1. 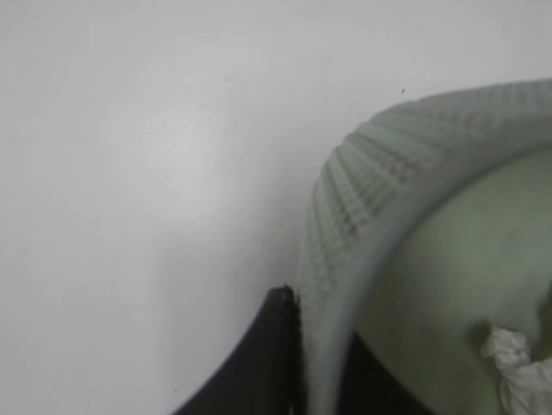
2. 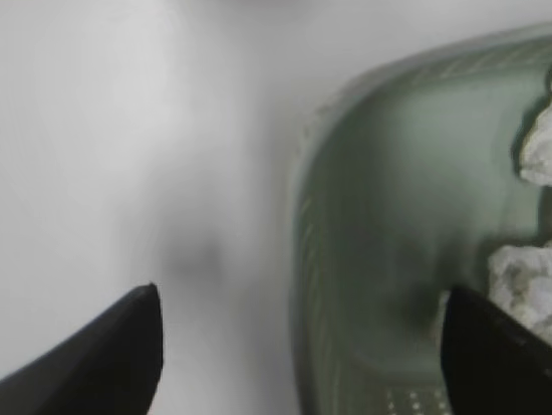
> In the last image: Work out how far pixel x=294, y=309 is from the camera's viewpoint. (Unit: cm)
Roughly 19.6 centimeters from the viewpoint.
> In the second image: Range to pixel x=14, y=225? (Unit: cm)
It's roughly 18.5 centimeters from the lens.
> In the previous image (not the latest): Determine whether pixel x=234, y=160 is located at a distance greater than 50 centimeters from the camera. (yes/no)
No.
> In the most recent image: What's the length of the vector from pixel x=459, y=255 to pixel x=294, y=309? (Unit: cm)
Somewhere around 6.6 centimeters.
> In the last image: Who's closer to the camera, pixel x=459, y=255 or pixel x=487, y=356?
Pixel x=487, y=356 is nearer the lens.
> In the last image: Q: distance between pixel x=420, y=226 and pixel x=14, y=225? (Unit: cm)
Best guess: 14.8 centimeters.
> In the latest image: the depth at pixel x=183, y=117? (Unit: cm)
Pixel x=183, y=117 sits about 17.6 centimeters away.
